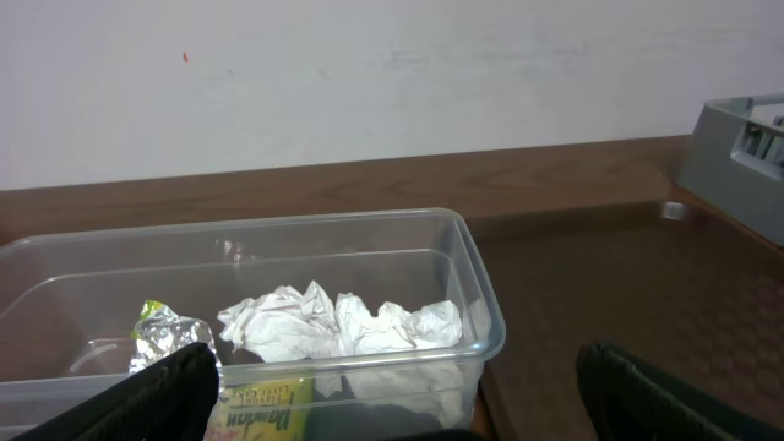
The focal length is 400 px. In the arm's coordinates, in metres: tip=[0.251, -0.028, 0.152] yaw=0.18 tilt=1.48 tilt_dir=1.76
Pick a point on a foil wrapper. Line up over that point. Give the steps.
Foil wrapper: pixel (167, 331)
Where the gripper would land: below the image
Offset right in the image: about -0.162 m
Offset up in the image: about 0.130 m
Image right, in the arm's axes = (cos(yaw), sin(yaw)) = (cos(0.18), sin(0.18)) = (0.984, 0.179)
Image up, in the arm's axes = (-sin(yaw), cos(yaw)) = (-0.179, 0.984)
Move = offset right * image right + offset up * image up = -0.162 * (0.984, 0.179) + 0.130 * (-0.179, 0.984) = (-0.183, 0.099) m
Goal = tip + move = (0.251, -0.028) + (-0.183, 0.099) = (0.068, 0.071) m
Length of the move = sqrt((-0.183)^2 + 0.099^2) = 0.208 m
Lined up already (within 0.02 m)? 0.208 >= 0.02, so no
